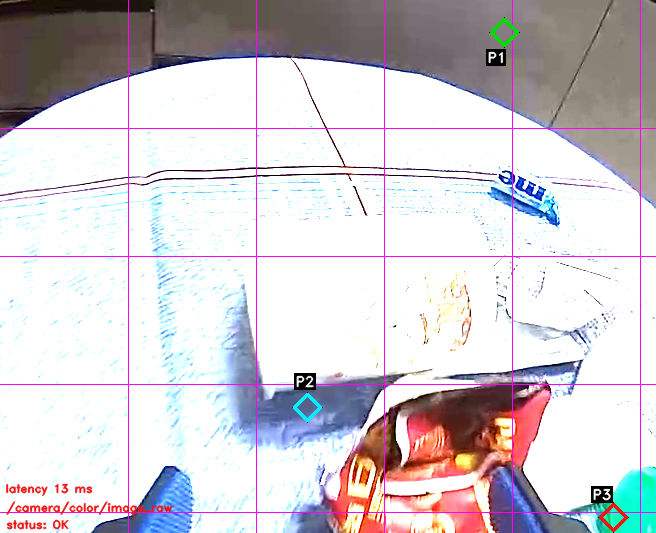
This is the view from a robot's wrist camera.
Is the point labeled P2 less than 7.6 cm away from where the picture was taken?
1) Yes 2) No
2)
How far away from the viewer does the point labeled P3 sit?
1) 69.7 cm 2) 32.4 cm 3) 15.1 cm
3)
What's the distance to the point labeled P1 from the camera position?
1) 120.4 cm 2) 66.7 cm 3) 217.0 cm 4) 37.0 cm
2)
